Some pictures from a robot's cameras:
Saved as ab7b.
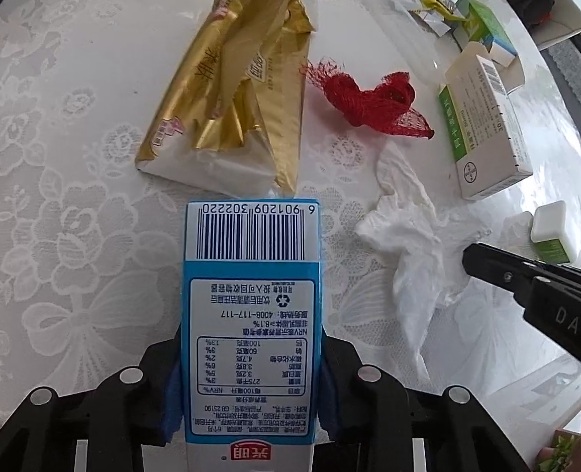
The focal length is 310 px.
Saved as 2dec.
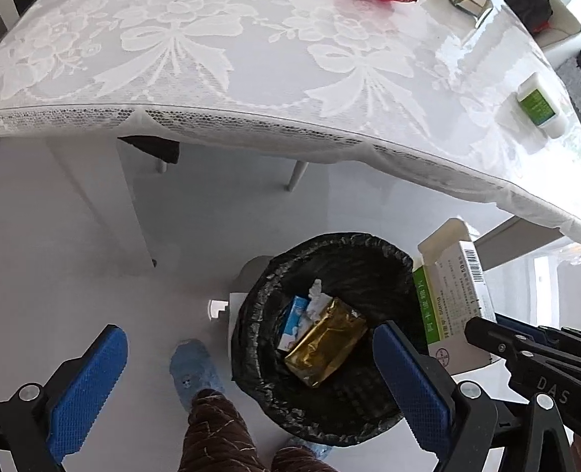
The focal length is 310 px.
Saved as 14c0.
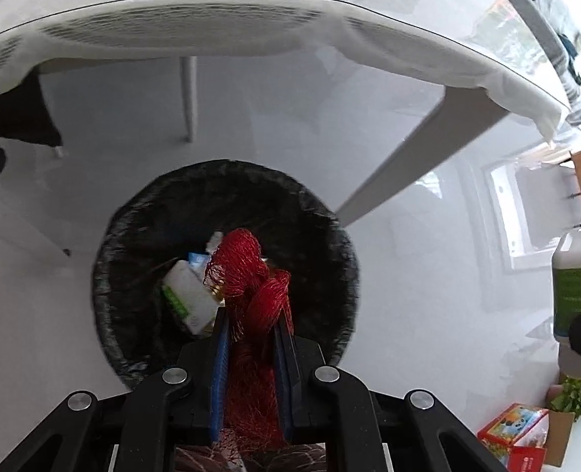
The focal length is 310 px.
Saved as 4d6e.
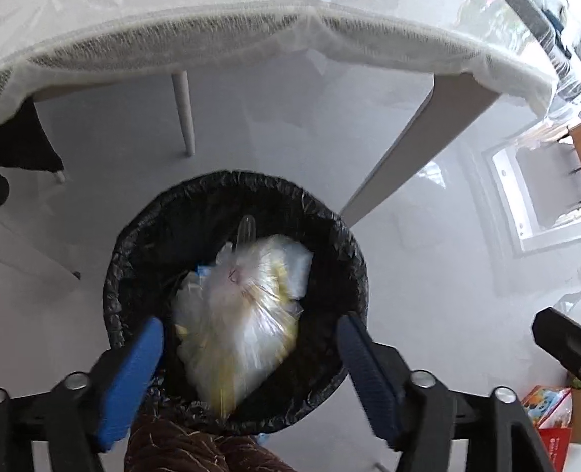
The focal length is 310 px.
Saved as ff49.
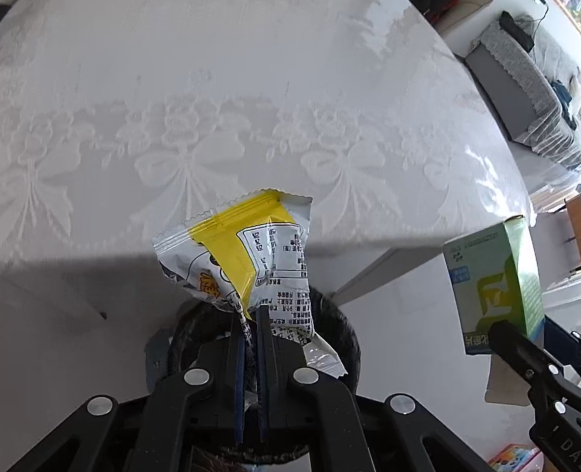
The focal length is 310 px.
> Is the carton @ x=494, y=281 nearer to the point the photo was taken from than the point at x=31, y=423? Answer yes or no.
yes
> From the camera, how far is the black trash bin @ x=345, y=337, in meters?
0.449 meters, roughly.
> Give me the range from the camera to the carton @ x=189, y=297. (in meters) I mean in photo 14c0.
It's 0.458 meters away.
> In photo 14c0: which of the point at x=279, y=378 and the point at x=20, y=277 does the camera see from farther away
The farther one is the point at x=20, y=277.
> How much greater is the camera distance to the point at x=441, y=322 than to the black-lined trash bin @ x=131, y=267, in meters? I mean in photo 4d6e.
The gap is 0.672 meters.
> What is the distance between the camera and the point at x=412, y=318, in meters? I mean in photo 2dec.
The point at x=412, y=318 sits about 0.427 meters away.
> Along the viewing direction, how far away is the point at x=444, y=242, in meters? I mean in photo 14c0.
Roughly 1.074 meters.
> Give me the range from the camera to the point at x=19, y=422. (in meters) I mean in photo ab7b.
About 0.043 meters.
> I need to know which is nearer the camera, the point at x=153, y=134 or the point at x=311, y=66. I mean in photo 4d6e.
The point at x=153, y=134 sits closer.
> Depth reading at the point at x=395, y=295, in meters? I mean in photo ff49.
The depth is 1.113 meters.
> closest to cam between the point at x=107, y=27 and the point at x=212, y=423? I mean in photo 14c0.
The point at x=212, y=423, I think.
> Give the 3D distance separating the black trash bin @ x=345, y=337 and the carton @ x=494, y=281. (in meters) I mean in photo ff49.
Roughly 0.332 meters.
